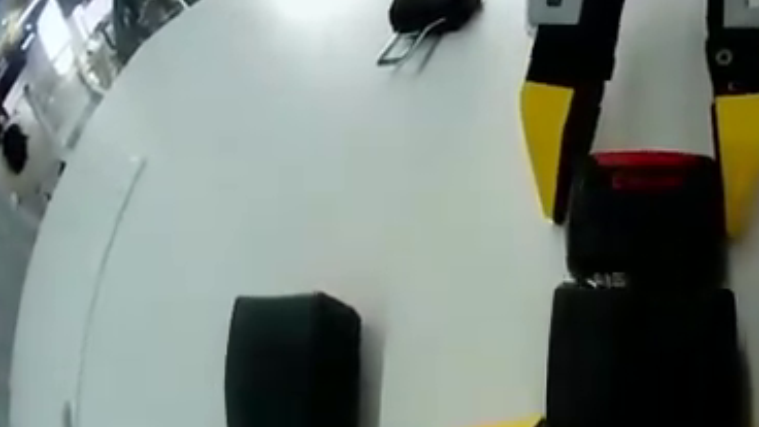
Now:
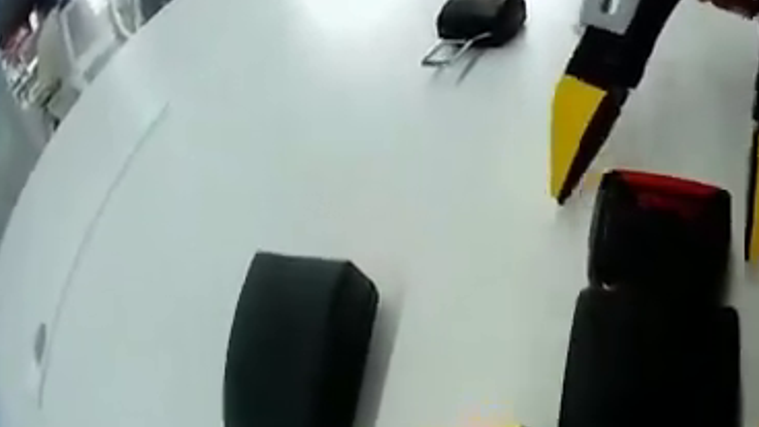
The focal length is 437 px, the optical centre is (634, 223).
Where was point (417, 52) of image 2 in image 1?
[374, 52]
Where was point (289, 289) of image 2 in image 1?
[270, 331]
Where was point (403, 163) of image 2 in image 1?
[371, 172]
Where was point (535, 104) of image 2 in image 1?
[503, 85]
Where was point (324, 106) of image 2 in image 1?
[291, 126]
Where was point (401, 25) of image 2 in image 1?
[361, 27]
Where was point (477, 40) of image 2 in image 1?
[432, 28]
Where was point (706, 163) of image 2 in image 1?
[687, 130]
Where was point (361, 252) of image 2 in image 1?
[342, 273]
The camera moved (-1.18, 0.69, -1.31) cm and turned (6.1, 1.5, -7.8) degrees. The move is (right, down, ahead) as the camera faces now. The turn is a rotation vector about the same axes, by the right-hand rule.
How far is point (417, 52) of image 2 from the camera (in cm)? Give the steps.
In image 1: (374, 52)
Lens distortion: too large to triangulate
Depth: about 24.4 cm
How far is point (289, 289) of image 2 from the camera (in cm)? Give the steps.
In image 1: (270, 331)
Lens distortion: too large to triangulate
Depth: about 10.9 cm
